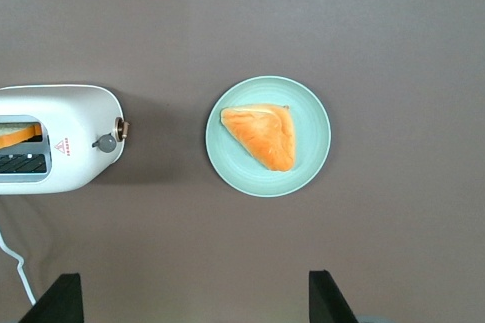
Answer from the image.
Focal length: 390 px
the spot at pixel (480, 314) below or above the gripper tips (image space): Below.
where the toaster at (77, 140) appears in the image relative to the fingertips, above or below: Above.
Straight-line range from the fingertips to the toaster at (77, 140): 37 centimetres.
